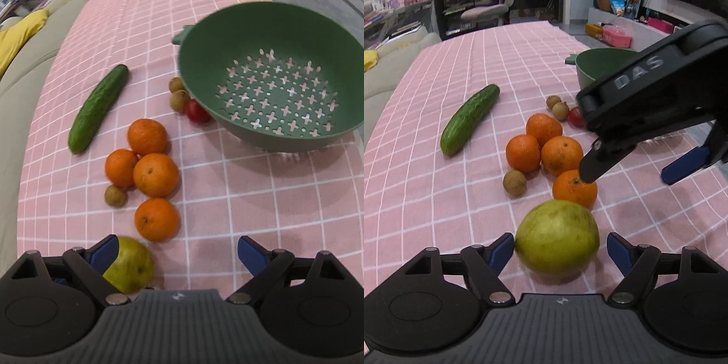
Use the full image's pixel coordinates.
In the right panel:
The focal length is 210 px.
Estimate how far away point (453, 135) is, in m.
0.242
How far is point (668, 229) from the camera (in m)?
0.211
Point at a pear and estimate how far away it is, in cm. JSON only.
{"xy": [558, 237], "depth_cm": 14.1}
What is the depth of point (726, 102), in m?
0.064
